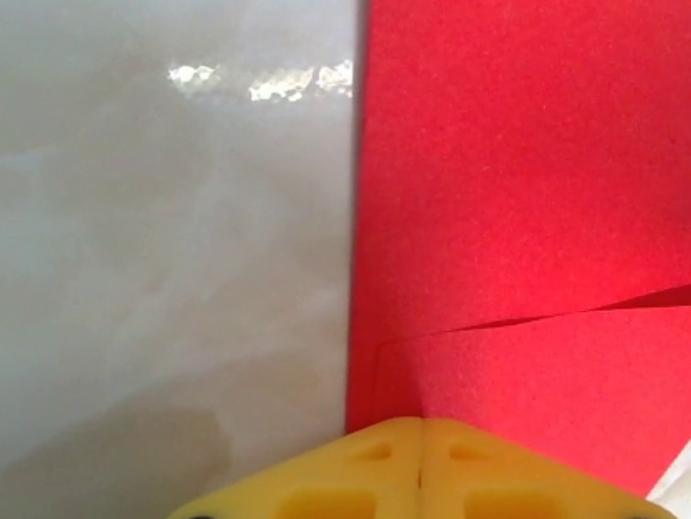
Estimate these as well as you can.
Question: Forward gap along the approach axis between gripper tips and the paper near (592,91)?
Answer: Approx. 25 millimeters

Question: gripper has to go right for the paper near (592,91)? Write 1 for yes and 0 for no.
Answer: 1

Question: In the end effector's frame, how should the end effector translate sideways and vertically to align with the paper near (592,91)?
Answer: 25 millimeters to the right and 46 millimeters up

